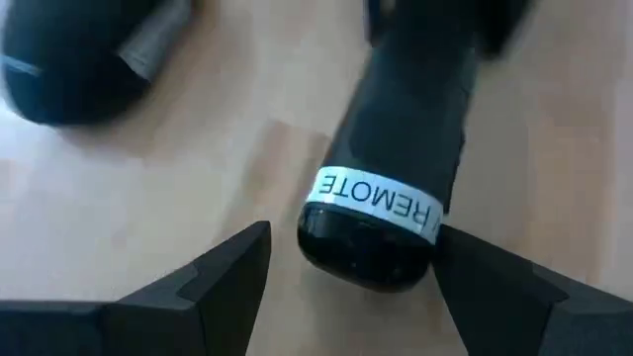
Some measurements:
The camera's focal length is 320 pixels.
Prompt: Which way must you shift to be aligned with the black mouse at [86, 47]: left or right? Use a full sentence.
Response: The black mouse at [86, 47] lies to the gripper's left.

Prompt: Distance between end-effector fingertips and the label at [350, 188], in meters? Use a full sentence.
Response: The label at [350, 188] sits 0.022 meters from the gripper's fingertips.

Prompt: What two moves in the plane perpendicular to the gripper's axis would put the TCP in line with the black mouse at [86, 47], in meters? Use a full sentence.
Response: The in-plane displacement from the gripper axis to the black mouse at [86, 47] amounts to 0.098 meters to the left and 0.062 meters up.

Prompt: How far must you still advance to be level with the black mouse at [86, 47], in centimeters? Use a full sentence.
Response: The gripper's remaining advance to be level with the black mouse at [86, 47] is 3.4 centimeters.

